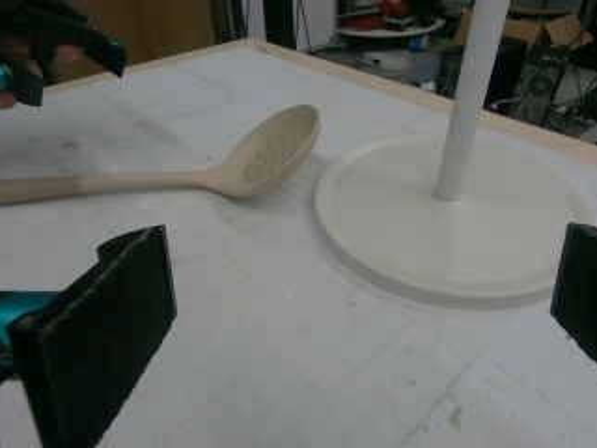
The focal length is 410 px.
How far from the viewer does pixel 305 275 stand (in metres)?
0.267

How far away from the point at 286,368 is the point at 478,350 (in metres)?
0.105

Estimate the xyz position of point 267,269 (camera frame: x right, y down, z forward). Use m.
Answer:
(-0.020, 0.031, 0.273)

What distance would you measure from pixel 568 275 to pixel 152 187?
1.099 feet

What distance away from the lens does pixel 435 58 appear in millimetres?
2552

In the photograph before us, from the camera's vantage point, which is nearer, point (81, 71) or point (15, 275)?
point (15, 275)

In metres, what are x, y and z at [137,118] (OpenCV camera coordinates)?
(-0.188, -0.123, 0.481)

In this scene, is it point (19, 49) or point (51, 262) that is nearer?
point (51, 262)

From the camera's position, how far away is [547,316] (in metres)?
0.229

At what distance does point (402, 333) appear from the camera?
227mm

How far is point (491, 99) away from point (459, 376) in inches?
66.37

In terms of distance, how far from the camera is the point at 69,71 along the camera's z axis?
167.1 centimetres

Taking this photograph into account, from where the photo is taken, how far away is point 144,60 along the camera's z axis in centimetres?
187.3

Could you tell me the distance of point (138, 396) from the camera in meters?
0.207

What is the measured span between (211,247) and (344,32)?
2.731m

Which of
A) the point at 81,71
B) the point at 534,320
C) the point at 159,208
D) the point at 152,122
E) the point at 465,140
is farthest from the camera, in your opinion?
the point at 81,71

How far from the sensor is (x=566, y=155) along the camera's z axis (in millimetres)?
370

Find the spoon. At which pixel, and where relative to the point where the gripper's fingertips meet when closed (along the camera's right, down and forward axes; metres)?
(250, 163), offset (-0.056, -0.060, 0.247)
